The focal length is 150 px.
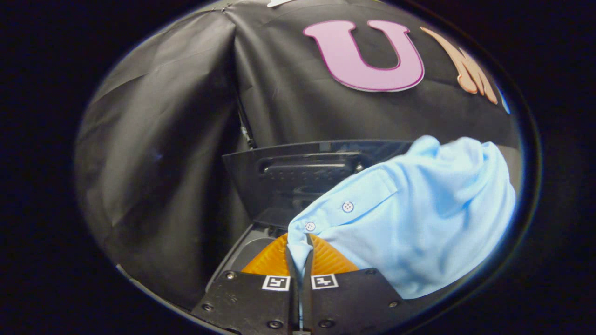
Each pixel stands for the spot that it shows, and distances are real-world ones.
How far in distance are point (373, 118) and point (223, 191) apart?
0.46 metres

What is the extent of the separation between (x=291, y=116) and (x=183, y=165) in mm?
325

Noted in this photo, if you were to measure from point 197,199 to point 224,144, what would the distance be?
188mm

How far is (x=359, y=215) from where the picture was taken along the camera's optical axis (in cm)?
13.2

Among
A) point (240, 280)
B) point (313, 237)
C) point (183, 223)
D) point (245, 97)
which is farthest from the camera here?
point (245, 97)

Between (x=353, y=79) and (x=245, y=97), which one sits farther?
(x=245, y=97)

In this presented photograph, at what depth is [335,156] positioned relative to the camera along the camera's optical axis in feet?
0.59

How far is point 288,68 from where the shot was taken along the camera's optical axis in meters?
0.33

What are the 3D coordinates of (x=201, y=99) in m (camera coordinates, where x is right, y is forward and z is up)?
(-0.253, 0.282, 0.217)

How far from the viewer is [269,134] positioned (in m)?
0.43

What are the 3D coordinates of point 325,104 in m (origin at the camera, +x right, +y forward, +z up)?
(0.065, 0.361, 0.208)

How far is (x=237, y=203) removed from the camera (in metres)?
0.43

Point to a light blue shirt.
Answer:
[419, 219]

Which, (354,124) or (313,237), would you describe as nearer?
(313,237)

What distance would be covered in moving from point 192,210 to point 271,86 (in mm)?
436

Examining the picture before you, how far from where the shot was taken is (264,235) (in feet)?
1.03

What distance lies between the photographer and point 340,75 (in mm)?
300

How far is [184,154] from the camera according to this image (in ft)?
0.93
